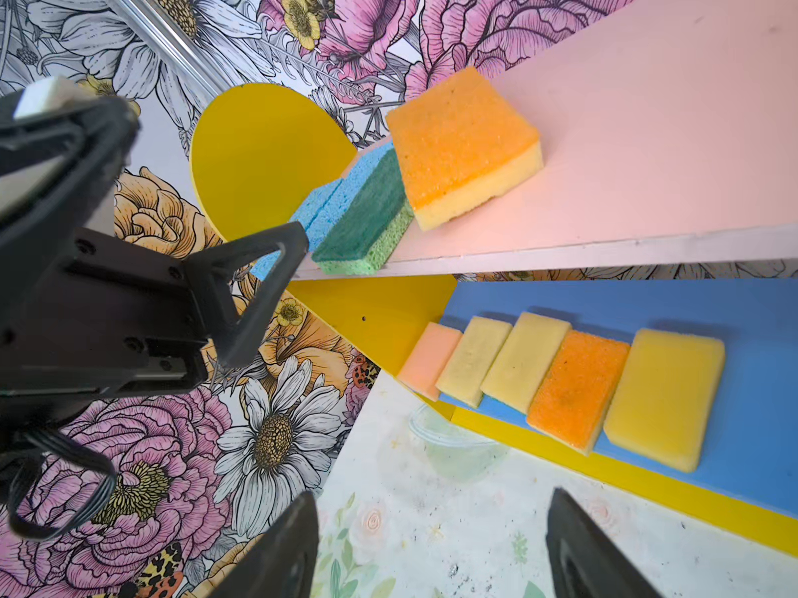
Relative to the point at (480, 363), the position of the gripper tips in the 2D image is lower.
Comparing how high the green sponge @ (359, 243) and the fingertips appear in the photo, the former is higher.
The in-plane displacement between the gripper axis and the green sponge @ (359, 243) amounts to 4.4 centimetres to the left and 2.9 centimetres up.
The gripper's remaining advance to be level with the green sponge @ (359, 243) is 15.3 centimetres.
